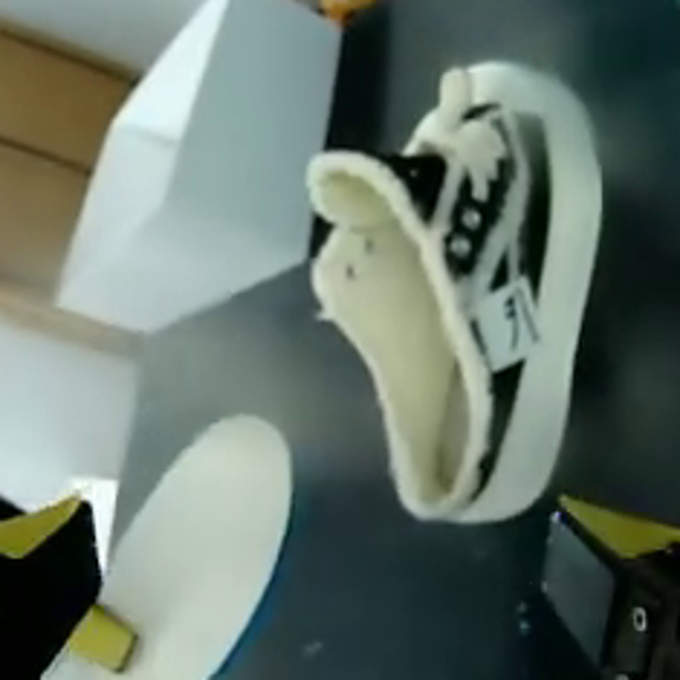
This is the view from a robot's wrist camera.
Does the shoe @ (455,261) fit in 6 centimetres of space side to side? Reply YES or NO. NO
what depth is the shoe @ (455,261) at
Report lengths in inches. 10.0
